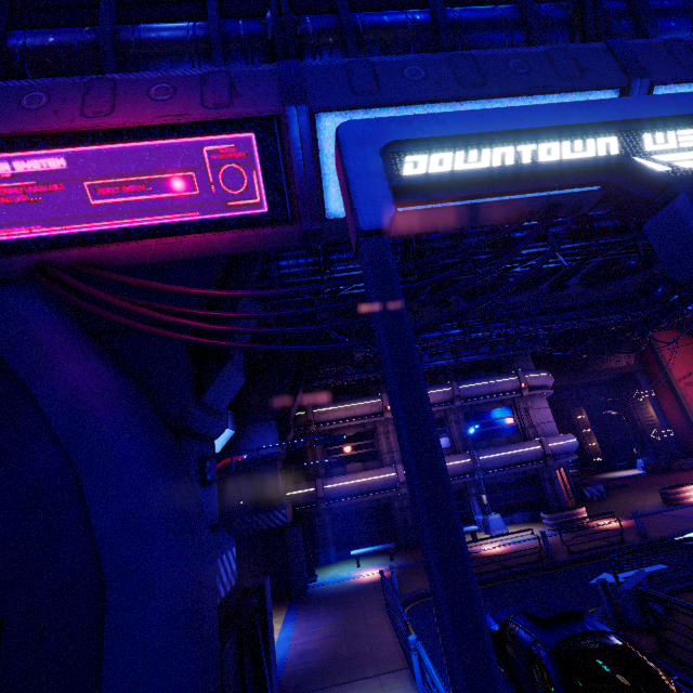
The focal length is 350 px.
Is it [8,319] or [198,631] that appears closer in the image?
[198,631]

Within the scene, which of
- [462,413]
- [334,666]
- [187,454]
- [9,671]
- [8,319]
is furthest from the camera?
[462,413]

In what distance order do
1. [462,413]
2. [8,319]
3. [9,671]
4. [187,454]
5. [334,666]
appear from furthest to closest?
[462,413] > [334,666] > [187,454] > [8,319] > [9,671]

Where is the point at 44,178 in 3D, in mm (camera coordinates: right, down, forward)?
(-3930, -2194, 4516)

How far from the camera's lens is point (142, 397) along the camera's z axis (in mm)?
5660

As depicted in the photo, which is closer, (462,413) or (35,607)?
(35,607)

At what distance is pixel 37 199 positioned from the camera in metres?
4.60

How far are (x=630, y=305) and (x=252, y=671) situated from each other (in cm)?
2243

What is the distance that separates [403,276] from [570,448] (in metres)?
21.0

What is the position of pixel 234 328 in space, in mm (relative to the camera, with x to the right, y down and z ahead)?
(-1515, -241, 4684)

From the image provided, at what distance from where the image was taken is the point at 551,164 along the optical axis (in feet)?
8.27

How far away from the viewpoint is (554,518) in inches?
735

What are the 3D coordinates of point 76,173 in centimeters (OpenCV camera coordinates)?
(-355, -227, 455)

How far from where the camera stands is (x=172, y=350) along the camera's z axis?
6.95m

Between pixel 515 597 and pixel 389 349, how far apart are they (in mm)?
14477

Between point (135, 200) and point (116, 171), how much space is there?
0.39 metres

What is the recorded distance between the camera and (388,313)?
207 cm

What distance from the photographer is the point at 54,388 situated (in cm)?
469

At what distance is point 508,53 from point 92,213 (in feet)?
21.0

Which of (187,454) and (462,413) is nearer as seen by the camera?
(187,454)

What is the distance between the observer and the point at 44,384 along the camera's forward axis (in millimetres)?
4699

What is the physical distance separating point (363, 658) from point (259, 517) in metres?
9.25

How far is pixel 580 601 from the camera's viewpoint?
430 inches
